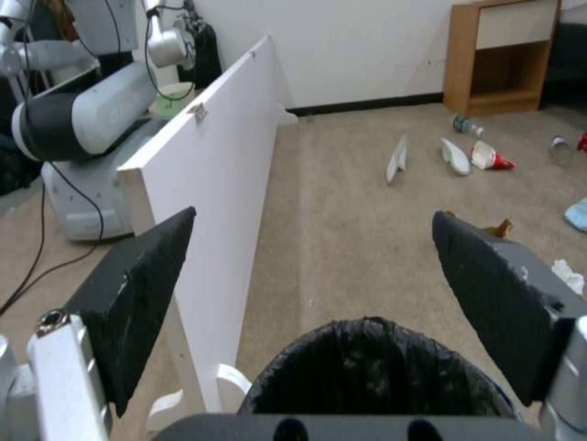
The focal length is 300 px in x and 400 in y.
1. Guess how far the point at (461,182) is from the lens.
Approximately 1.16 meters
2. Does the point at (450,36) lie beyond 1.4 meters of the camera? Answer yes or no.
Yes
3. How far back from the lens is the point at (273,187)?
Approximately 1.28 meters
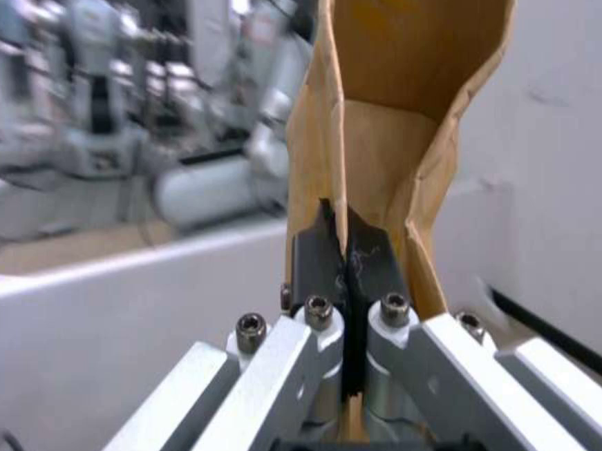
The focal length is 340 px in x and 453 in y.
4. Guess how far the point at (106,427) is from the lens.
Approximately 0.65 meters
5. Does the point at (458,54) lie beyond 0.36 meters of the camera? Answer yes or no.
No
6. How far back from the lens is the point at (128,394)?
Approximately 0.66 meters
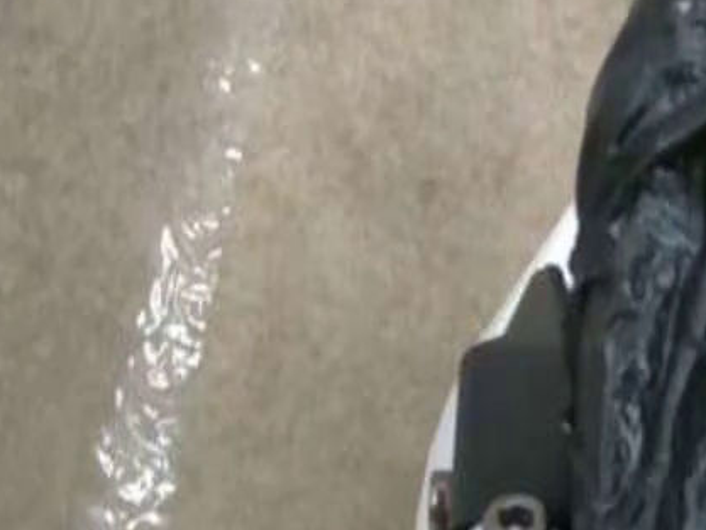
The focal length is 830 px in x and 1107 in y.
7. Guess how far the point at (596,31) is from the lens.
Approximately 0.60 meters
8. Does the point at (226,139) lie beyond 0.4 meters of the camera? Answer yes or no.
Yes
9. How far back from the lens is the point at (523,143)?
Approximately 0.56 meters
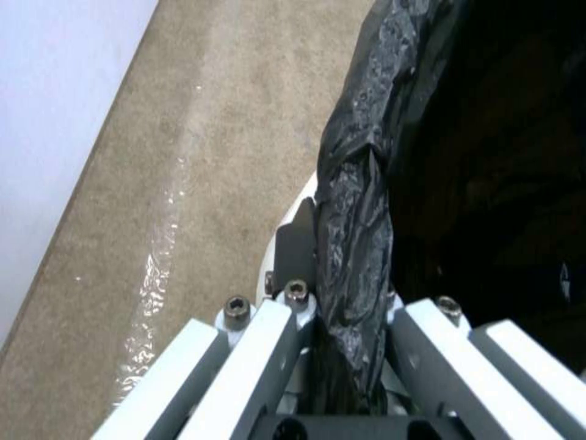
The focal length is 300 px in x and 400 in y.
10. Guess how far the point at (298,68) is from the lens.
Approximately 0.79 meters
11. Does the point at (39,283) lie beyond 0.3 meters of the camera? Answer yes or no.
Yes
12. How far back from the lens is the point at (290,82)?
Approximately 0.76 meters
